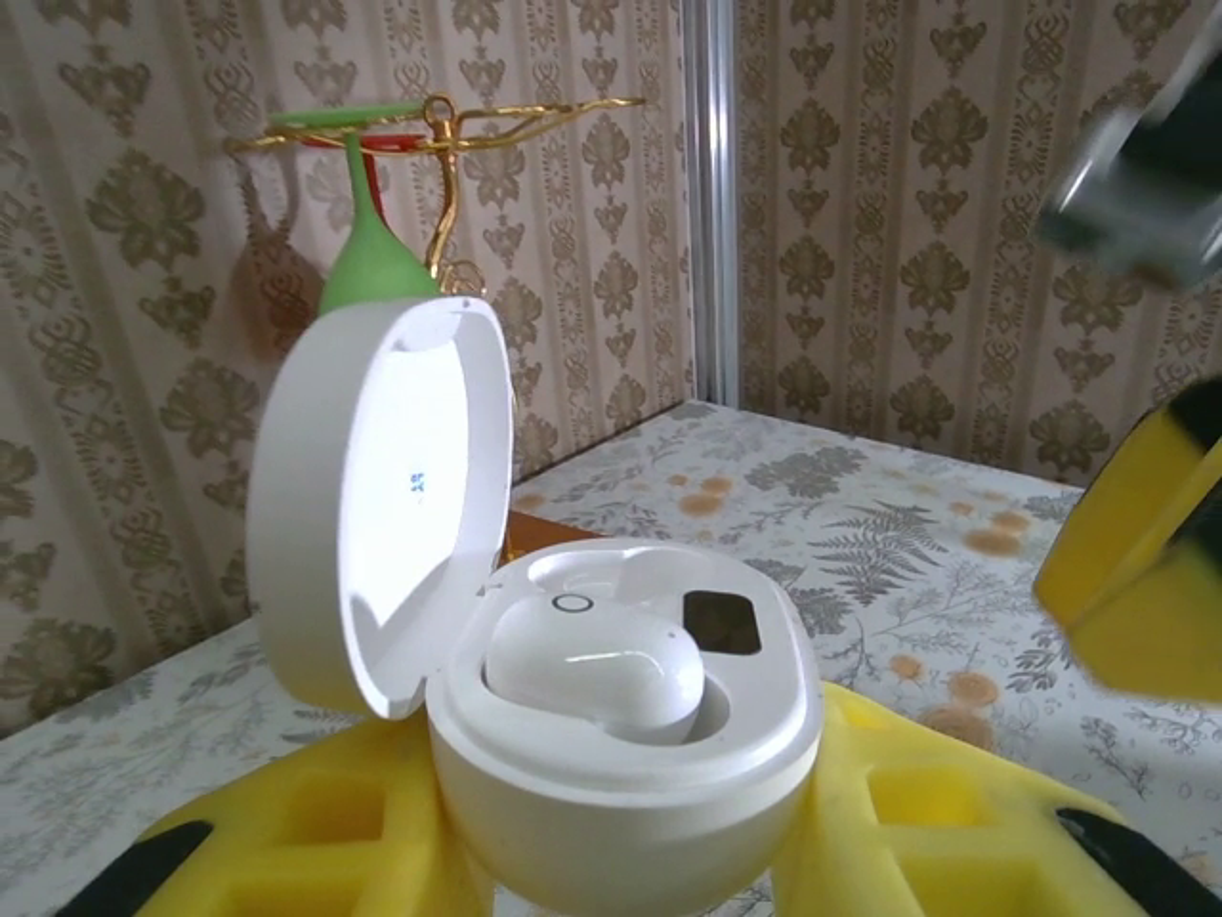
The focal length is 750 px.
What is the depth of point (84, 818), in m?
0.402
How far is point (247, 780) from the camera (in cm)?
6.7
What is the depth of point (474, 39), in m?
0.613
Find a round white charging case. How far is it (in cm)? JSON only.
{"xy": [631, 765], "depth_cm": 5.9}
